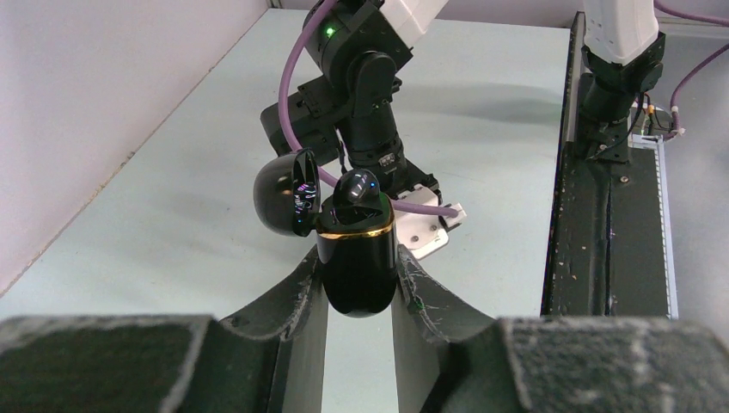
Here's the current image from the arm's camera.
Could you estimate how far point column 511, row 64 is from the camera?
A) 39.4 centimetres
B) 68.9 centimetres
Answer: B) 68.9 centimetres
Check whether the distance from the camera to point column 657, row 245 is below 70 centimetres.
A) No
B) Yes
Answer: B) Yes
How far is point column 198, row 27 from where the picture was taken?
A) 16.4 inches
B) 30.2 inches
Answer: B) 30.2 inches
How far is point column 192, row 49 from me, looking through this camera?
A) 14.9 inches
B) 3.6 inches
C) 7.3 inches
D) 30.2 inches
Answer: D) 30.2 inches
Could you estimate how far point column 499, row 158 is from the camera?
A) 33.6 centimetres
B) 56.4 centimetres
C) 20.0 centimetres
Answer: B) 56.4 centimetres
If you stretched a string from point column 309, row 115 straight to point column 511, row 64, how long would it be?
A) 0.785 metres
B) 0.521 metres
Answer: B) 0.521 metres
